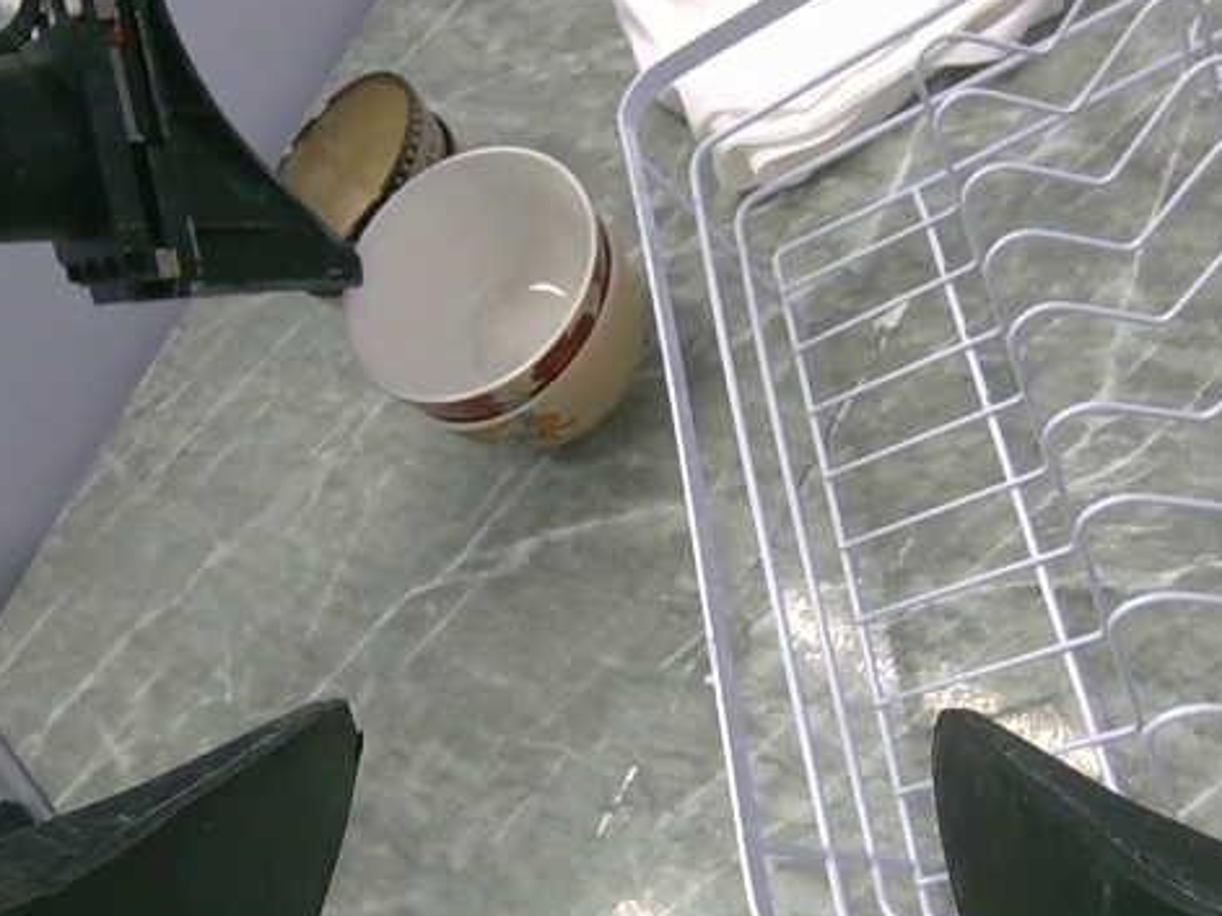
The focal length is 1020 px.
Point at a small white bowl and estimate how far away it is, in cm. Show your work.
Location: (483, 291)
Edge pixels: (378, 384), (576, 185)
Size in the image = √((576 - 378)² + (384 - 185)²) = 281 px
Actual size ≈ 11.6 cm
Distance = focal length × actual size / size in the image = 1020 × 11.6 / 281 = 42.1 cm
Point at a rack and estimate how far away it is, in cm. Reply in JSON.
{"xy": [1078, 403], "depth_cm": 36.3}
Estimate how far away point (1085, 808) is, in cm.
10.2
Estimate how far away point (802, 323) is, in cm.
43.4
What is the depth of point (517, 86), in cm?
59.3
